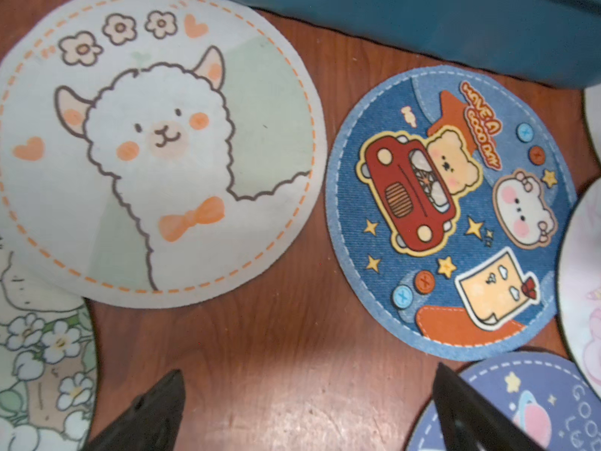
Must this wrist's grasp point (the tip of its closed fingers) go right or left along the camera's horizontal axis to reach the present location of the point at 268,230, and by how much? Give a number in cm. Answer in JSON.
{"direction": "left", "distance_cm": 2.2}

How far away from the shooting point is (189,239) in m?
0.140

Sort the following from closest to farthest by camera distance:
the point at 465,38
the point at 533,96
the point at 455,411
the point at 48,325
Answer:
1. the point at 455,411
2. the point at 48,325
3. the point at 465,38
4. the point at 533,96

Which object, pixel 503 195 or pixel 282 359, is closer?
pixel 282 359

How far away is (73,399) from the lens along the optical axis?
0.125m

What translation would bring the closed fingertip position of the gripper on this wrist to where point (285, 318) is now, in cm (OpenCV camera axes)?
(-1.2, -0.4, 4.7)

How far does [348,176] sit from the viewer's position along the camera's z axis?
0.507ft

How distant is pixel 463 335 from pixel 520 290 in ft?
0.167

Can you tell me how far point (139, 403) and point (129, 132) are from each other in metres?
0.128

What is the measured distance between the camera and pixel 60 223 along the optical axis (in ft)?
0.441

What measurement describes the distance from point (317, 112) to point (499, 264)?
0.488 feet

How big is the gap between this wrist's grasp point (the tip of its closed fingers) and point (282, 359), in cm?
4.9

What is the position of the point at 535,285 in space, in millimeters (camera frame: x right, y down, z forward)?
(157, 37, 160)

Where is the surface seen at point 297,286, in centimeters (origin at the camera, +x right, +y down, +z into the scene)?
(-0.2, 3.3, 14.4)

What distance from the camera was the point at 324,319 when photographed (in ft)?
0.469

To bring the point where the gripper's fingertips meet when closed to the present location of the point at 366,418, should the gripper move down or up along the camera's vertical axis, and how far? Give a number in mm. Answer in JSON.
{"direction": "down", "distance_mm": 49}

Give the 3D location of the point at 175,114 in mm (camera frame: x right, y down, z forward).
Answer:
(-70, -58, 148)

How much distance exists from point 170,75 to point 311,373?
17.7 cm

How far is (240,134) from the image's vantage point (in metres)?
0.151

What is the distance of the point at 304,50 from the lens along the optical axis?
164mm

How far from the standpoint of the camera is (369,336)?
145 mm

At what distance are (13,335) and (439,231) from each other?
233 mm

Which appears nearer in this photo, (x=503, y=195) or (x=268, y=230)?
(x=268, y=230)

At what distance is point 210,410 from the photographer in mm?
130

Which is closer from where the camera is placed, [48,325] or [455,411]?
[455,411]

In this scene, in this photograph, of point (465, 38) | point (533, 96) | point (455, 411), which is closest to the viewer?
point (455, 411)

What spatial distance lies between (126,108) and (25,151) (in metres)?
0.052
